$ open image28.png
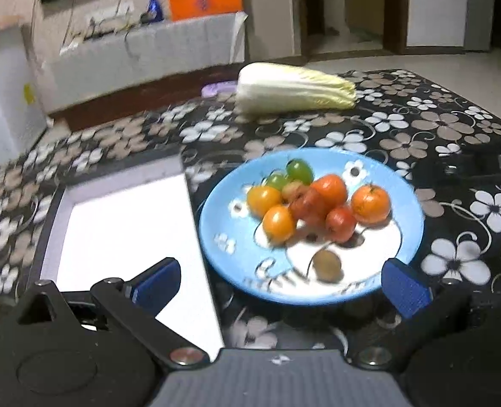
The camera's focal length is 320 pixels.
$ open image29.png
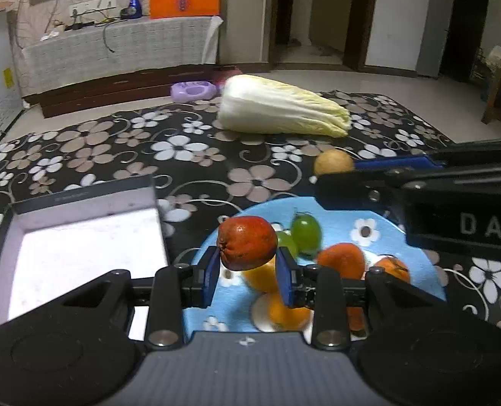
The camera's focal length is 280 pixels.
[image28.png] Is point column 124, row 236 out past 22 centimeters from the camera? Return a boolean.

true

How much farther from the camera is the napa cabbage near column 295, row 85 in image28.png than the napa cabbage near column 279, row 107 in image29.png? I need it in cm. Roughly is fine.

10 centimeters

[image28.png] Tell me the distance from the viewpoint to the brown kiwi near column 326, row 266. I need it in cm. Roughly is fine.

24 centimeters

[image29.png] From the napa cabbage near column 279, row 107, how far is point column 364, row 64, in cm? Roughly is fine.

252 centimeters

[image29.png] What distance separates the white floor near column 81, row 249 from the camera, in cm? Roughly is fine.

24 centimeters

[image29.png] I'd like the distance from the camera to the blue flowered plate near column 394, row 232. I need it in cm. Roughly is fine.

24 centimeters

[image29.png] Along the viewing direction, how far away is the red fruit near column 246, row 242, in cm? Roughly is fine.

15 centimeters

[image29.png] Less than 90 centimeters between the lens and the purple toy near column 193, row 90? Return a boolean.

false

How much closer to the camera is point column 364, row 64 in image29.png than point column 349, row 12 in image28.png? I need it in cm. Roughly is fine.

63 centimeters

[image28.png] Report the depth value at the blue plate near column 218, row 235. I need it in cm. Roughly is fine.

29 centimeters

